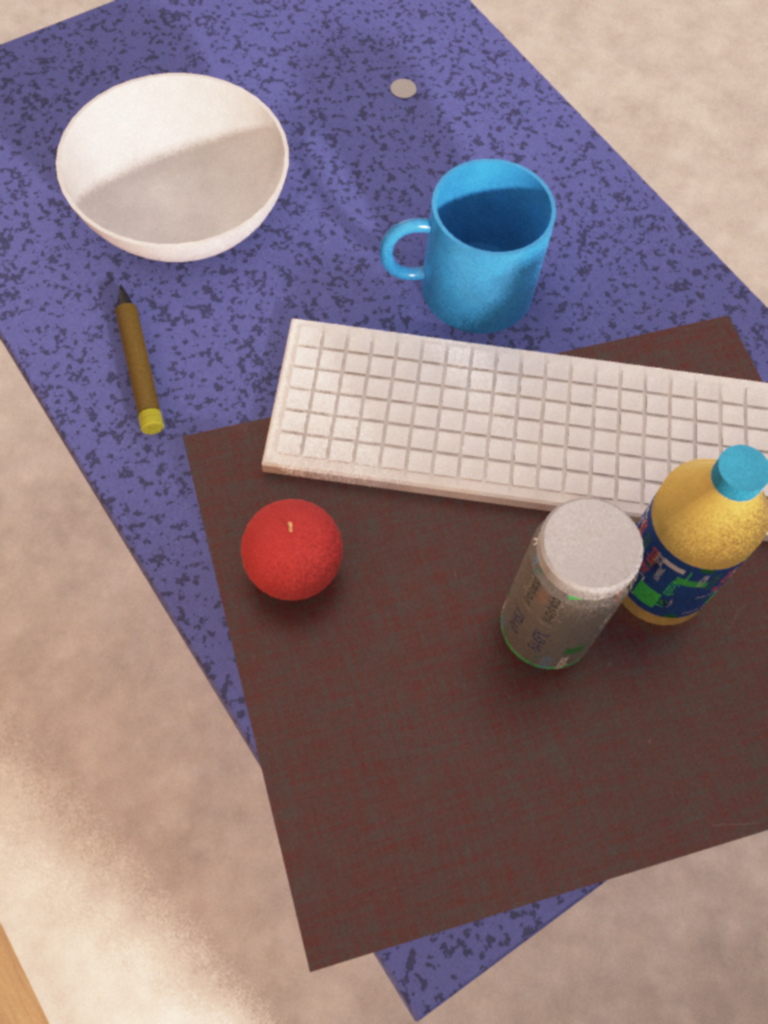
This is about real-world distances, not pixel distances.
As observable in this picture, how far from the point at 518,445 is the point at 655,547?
5.92 inches

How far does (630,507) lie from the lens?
2.476 feet

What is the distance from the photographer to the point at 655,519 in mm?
647

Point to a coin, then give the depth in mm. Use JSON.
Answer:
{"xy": [403, 89], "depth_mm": 939}

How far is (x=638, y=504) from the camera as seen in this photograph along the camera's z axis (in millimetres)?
756

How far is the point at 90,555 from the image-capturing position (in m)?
1.39

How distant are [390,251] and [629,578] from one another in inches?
13.19

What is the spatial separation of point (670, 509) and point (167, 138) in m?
0.53

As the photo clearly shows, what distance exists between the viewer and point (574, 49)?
184.5 centimetres

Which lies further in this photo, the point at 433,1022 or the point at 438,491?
the point at 433,1022

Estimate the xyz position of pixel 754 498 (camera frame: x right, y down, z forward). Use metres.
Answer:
(0.214, -0.008, 0.610)

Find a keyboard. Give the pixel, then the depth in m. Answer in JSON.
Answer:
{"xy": [496, 419], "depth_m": 0.778}

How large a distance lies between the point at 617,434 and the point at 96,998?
33.95 inches

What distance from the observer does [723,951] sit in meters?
1.22

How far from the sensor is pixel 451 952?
63.5 centimetres

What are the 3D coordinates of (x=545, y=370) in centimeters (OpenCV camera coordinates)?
(12.3, -10.8, 80.2)

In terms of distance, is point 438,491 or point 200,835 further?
point 200,835

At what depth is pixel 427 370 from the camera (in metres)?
0.79

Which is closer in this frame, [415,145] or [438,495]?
[438,495]
